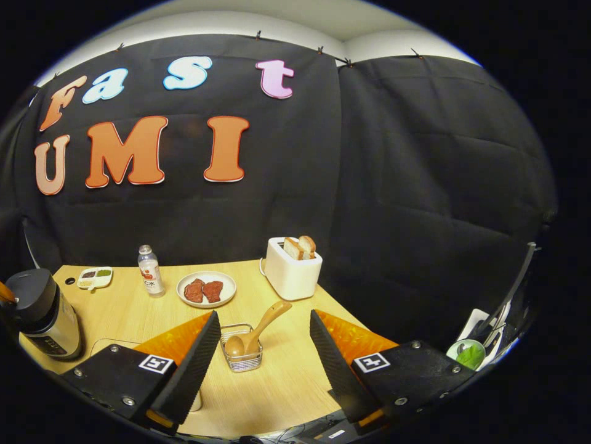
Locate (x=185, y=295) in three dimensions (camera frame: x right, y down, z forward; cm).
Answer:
(-32.6, 25.4, 49.5)

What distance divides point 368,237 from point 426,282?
0.345 metres

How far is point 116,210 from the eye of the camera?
535 millimetres

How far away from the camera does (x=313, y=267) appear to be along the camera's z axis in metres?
0.564

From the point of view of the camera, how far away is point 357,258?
871 mm

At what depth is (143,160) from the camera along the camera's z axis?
0.536 meters

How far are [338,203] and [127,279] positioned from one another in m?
1.000

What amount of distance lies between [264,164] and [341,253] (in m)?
0.588

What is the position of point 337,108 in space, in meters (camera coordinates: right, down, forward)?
(0.241, -0.649, 0.841)

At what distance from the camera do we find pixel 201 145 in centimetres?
63.2

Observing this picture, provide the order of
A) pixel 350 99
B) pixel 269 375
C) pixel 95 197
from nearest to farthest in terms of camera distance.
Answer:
1. pixel 269 375
2. pixel 95 197
3. pixel 350 99

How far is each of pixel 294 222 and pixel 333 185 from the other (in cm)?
28.9

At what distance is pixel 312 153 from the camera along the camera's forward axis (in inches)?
33.91

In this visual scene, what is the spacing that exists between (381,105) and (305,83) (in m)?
0.373

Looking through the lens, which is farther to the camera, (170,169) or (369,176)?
(369,176)

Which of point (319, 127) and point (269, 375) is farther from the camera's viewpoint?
point (319, 127)

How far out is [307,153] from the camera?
849 mm

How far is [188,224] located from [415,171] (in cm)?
91.8

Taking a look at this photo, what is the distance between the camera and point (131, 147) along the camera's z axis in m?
0.493

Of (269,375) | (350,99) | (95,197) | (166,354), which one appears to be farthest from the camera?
(350,99)

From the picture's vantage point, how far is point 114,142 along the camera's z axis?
44.5 centimetres

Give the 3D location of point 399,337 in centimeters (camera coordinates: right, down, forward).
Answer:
(48.6, 55.7, 64.2)
